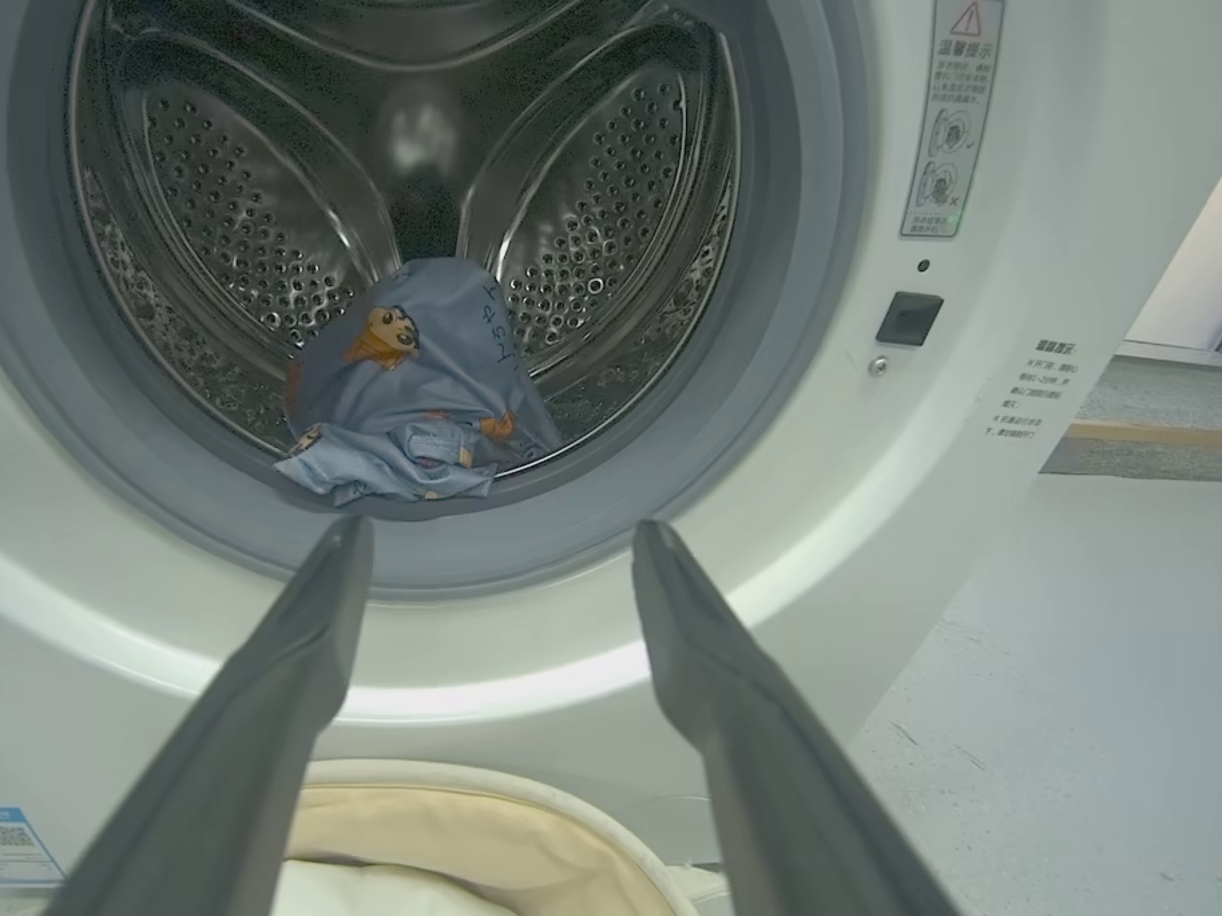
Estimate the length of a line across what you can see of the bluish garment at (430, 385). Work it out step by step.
Actual span ~ 14.8 cm
Opposite edges: (298, 440), (517, 350)
Span in pixels = sqrt((517 - 298)**2 + (440 - 350)**2) = 237 px
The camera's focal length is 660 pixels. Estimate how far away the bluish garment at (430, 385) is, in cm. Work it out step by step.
Depth = focal length * actual span / span in pixels = 660 * 14.8 / 237 = 41.2 cm
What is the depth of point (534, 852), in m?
0.40
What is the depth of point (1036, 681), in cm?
77.0
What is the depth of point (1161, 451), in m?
1.23
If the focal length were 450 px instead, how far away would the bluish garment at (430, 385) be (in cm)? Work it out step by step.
Depth = focal length * actual span / span in pixels = 450 * 14.8 / 237 = 28.1 cm
